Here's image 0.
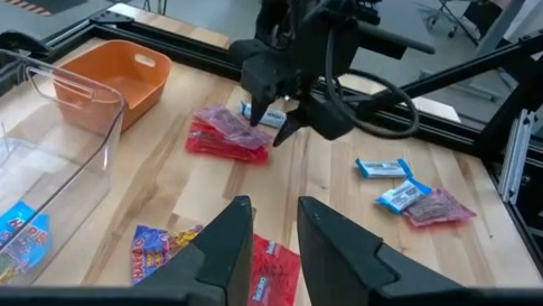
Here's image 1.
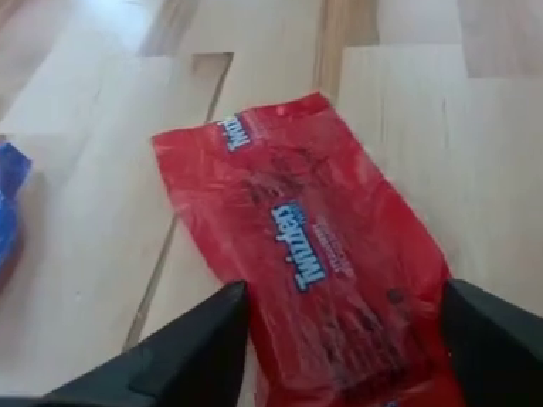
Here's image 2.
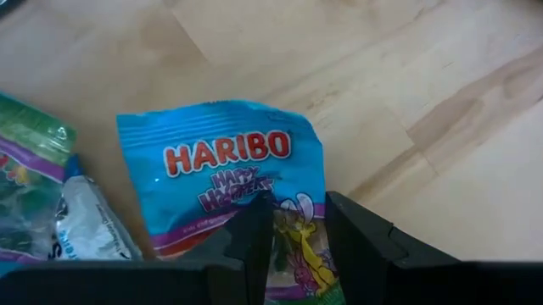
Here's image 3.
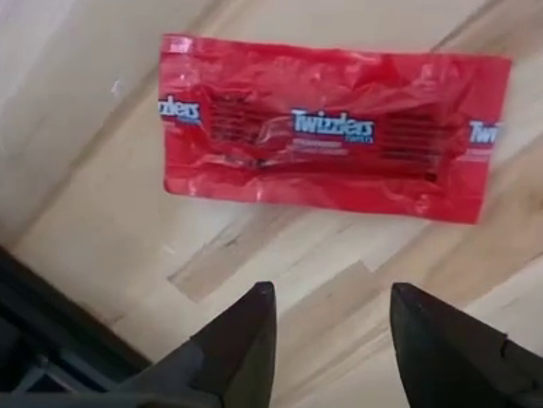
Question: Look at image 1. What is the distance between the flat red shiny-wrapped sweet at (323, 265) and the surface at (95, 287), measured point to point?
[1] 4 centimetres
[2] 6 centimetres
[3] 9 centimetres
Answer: [2]

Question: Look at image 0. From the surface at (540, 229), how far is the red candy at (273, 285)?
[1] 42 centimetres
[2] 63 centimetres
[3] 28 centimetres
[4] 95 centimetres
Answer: [2]

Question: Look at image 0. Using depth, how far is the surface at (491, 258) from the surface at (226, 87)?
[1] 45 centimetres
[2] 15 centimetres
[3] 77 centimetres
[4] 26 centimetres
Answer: [1]

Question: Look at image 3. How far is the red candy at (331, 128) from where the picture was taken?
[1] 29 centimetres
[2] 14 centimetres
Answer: [2]

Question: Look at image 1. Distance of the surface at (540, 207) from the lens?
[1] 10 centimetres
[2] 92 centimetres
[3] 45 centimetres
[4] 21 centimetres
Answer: [1]

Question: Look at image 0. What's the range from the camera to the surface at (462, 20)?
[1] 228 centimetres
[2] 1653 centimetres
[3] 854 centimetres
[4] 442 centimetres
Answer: [4]

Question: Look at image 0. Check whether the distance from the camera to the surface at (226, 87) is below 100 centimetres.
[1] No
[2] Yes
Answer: [2]

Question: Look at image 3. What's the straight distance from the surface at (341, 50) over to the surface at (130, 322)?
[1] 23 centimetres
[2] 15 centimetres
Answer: [2]

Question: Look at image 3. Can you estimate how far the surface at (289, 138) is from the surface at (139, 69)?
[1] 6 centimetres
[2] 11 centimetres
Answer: [1]

